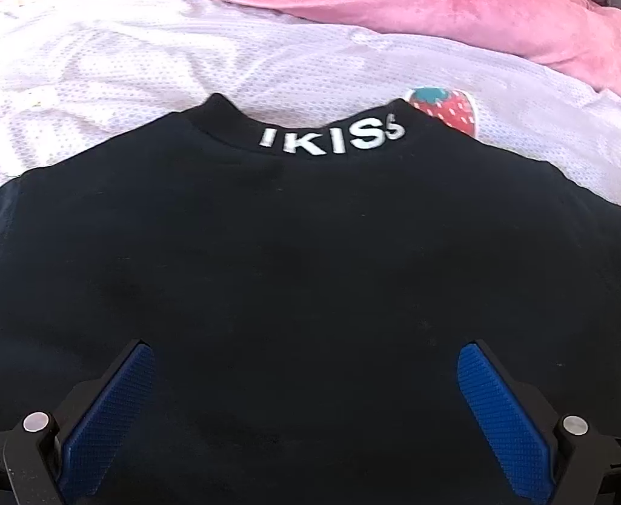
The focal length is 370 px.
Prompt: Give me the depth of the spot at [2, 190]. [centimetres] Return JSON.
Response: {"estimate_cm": 16.4}

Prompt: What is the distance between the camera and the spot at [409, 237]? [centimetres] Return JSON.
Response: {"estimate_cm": 18.7}

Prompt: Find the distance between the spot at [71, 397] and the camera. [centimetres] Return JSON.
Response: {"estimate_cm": 7.4}

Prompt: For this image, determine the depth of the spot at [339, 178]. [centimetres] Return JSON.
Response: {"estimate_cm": 20.1}

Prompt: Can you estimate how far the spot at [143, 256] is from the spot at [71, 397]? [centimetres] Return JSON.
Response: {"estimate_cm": 9.1}

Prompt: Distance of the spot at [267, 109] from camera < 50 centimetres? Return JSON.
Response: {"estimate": true}

